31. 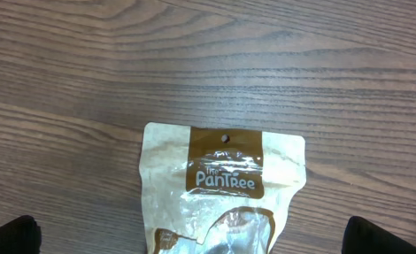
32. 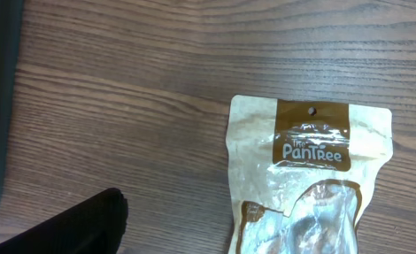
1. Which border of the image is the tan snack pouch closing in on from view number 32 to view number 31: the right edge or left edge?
left edge
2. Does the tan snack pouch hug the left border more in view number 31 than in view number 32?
yes
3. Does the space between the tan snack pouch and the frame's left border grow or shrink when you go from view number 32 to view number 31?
shrink
